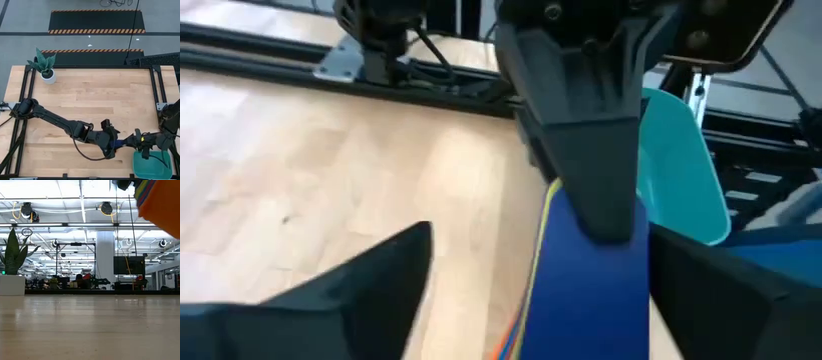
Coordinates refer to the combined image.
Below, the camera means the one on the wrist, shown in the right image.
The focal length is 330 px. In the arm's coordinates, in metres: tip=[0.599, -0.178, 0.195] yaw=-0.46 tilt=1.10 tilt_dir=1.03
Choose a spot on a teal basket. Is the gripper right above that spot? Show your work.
Teal basket: at (682, 171)
Where the gripper would land: (533, 239)
Offset right in the image ≈ 0.197 m
Offset up in the image ≈ 0.179 m
Image right, in the arm's axes = (cos(yaw), sin(yaw)) = (cos(-0.46), sin(-0.46)) = (0.896, -0.444)
Image up, in the arm's axes = (-sin(yaw), cos(yaw)) = (0.444, 0.896)
Move = offset right · image right + offset up · image up = 0.197 · (0.896, -0.444) + 0.179 · (0.444, 0.896) = (0.256, 0.073) m
Target = tip + move = (0.599, -0.178) + (0.256, 0.073) = (0.855, -0.105) m
Length of the move = √(0.256² + 0.073²) = 0.266 m
Lined up (within 0.02 m)? 0.266 ≥ 0.02, so no
